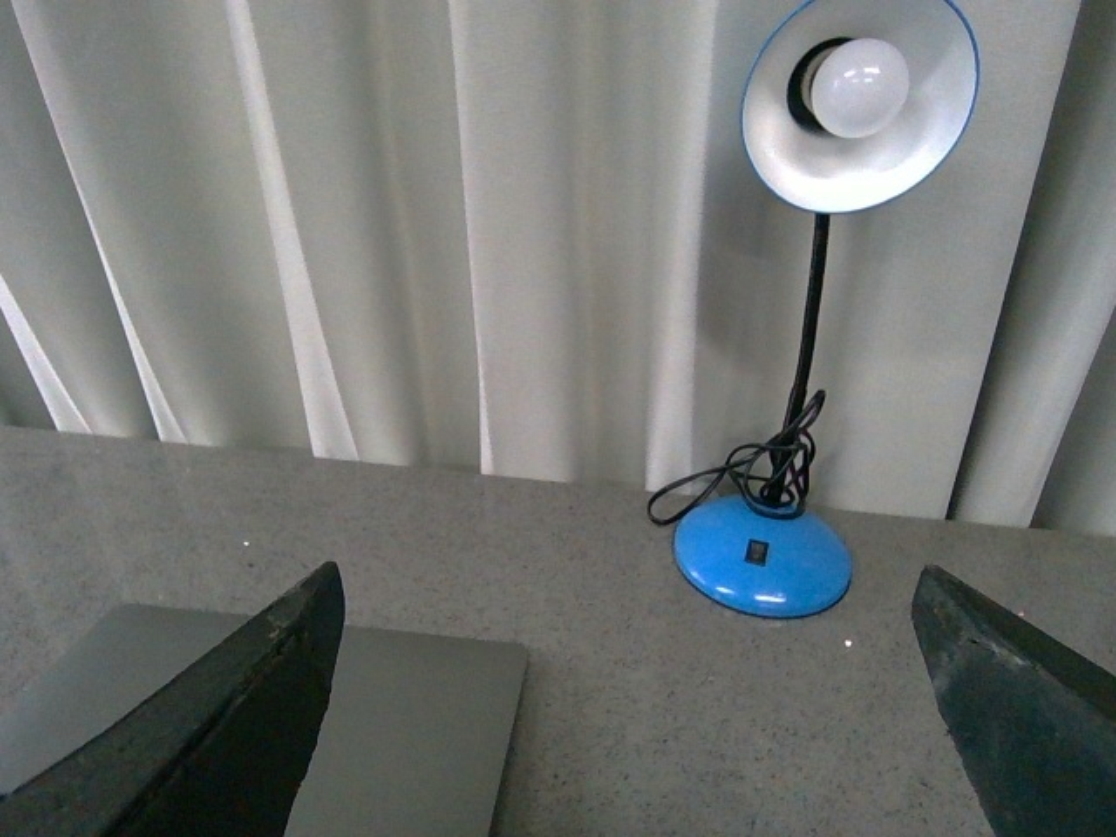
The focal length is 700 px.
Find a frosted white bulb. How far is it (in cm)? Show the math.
Position in the image: (862, 82)
Opposite edges: (828, 55), (892, 119)
Span in pixels = √((892 − 828)² + (119 − 55)²) = 91 px
Actual span ≈ 4.8 cm
Distance = focal length × actual span ÷ span in pixels = 700 × 4.8 ÷ 91 = 36.9 cm
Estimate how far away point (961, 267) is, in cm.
49.9
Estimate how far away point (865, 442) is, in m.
0.590
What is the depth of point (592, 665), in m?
0.469
